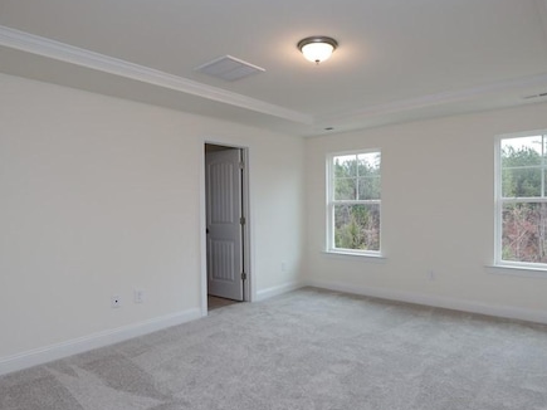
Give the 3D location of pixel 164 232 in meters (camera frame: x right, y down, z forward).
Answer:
(-1.16, 0.29, 4.23)

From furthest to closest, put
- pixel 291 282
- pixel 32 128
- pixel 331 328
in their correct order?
1. pixel 291 282
2. pixel 331 328
3. pixel 32 128

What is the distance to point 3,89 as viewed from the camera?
3.14m

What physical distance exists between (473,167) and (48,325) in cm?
457

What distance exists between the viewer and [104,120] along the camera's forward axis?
3.74m

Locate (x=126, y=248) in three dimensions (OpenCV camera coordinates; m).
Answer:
(-1.44, 0.43, 3.91)

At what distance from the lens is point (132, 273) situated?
3954mm

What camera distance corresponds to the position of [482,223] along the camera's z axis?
4383 mm

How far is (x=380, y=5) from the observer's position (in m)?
2.27

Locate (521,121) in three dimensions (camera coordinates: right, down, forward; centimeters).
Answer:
(266, -90, 410)

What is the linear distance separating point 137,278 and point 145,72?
1.98 meters

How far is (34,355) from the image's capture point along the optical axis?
326cm

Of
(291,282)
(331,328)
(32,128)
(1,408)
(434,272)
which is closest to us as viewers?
(1,408)

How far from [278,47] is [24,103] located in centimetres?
209

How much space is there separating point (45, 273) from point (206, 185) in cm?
271

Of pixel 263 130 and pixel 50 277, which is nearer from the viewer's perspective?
pixel 50 277

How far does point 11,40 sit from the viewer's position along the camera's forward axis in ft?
8.70

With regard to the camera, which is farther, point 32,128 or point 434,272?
point 434,272

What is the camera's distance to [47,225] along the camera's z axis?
3369 mm

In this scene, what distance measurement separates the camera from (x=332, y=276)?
574 centimetres

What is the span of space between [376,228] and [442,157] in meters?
1.28

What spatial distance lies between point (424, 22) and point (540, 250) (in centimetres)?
300

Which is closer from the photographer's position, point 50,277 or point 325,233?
point 50,277
